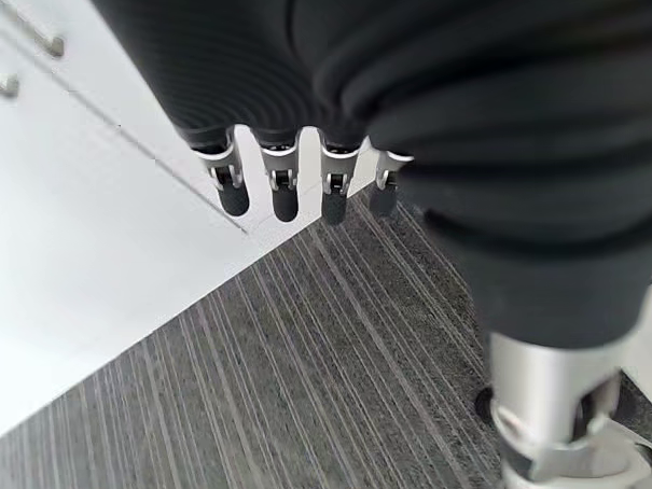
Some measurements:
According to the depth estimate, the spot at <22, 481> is 81.4 centimeters from the camera.
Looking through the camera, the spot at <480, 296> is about 7.8 centimeters away.
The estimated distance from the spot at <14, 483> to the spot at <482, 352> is 117.1 centimeters.
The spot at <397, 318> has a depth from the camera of 59.0 centimeters.
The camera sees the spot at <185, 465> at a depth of 66.0 centimeters.
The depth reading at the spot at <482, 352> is 51.9 centimeters.
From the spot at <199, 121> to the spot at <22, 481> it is 121.2 centimeters.
